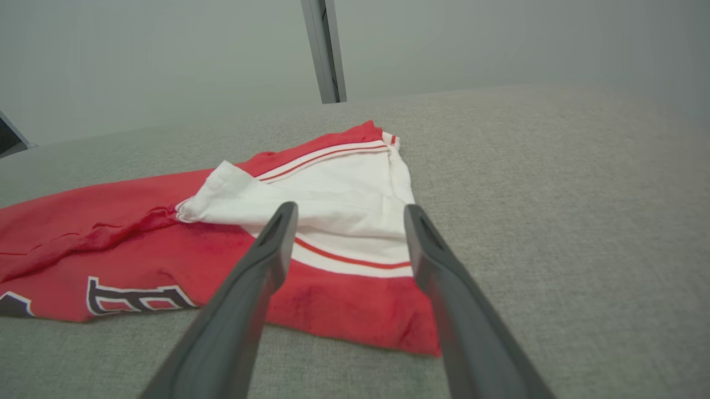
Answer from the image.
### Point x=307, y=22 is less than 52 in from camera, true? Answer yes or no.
Yes.

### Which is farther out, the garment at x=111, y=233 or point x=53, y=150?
Point x=53, y=150.

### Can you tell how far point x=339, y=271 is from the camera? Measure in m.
0.150 m.

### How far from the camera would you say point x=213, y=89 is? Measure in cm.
67.8 cm.

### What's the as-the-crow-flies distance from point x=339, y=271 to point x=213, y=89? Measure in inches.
27.7 in.

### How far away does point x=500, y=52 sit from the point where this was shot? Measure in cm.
57.8 cm.

